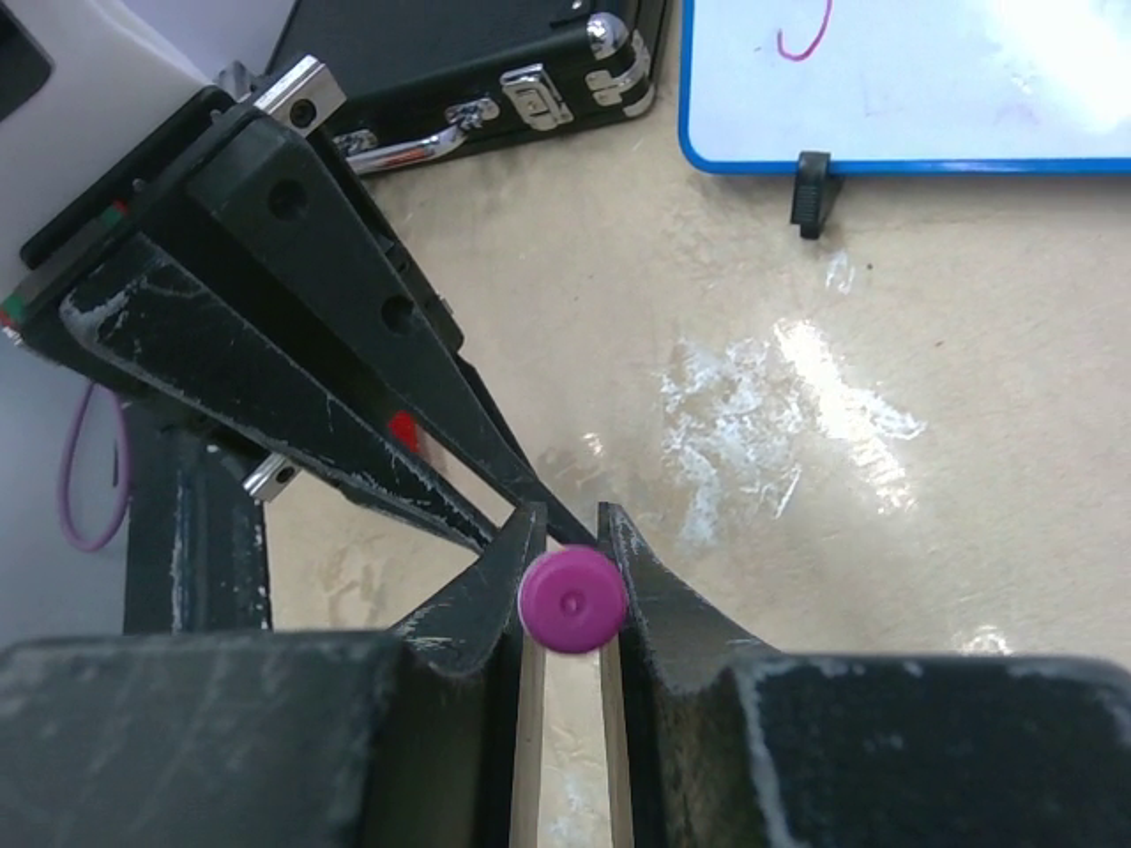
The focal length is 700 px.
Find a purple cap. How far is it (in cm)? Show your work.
Location: (571, 590)
Edges: (518, 599), (626, 599)
Apparent size = 626 - 518 = 108 px
Physical size ≈ 1.3 cm
Depth = focal length · physical size / apparent size = 700 · 1.3 / 108 = 8.4 cm
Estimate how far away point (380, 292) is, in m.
0.146
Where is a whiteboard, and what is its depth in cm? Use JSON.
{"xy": [925, 87], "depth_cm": 27.9}
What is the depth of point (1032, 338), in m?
0.266
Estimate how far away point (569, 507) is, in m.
0.327
